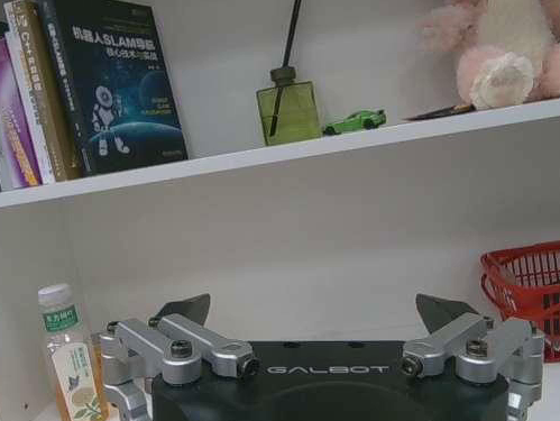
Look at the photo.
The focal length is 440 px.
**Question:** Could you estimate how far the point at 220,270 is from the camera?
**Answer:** 0.798 meters

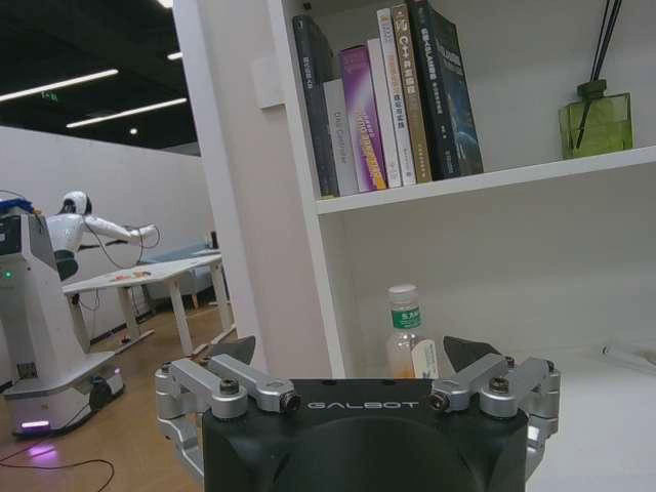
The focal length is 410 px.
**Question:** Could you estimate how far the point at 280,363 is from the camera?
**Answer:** 0.856 meters

